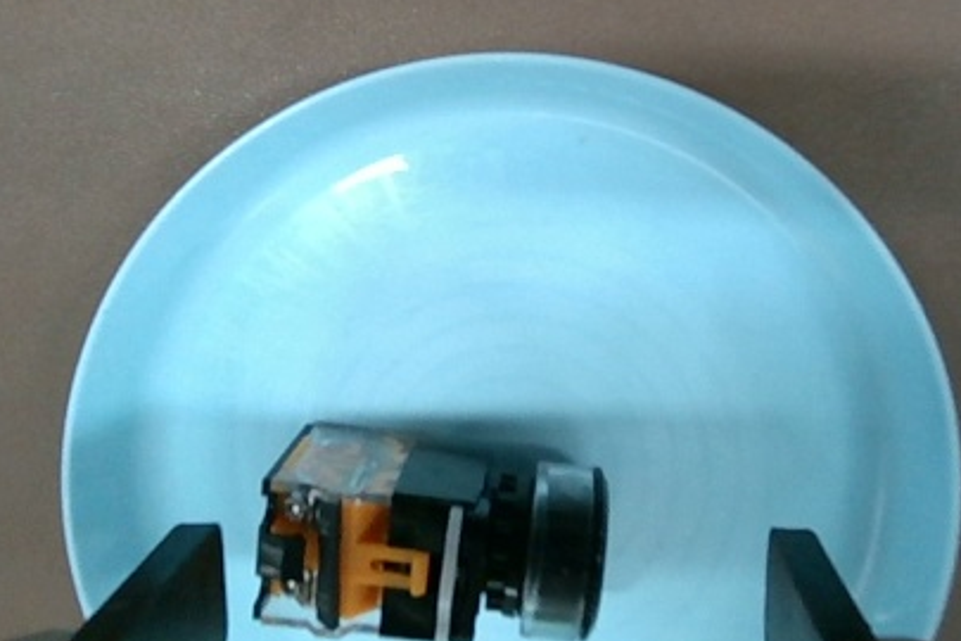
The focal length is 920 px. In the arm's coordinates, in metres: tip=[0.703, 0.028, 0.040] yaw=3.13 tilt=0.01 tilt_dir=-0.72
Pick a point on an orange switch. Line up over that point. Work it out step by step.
Orange switch: at (430, 535)
Going straight down, the gripper lands at: (499, 551)
Gap right in the picture ≈ -0.012 m
Gap up in the picture ≈ 0.005 m
Picture right, in the arm's axes = (cos(yaw), sin(yaw)) = (cos(3.13), sin(3.13)) = (-1.000, 0.012)
Picture up, in the arm's axes = (-sin(yaw), cos(yaw)) = (-0.012, -1.000)
Move = gap right · picture right + gap up · picture up = -0.012 · (-1.000, 0.012) + 0.005 · (-0.012, -1.000) = (0.012, -0.005) m
Goal = tip + move = (0.703, 0.028) + (0.012, -0.005) = (0.715, 0.023) m
Length of the move = √(0.012² + (-0.005)²) = 0.013 m
Lined up before the move (within 0.02 m)? 0.013 < 0.02, so yes
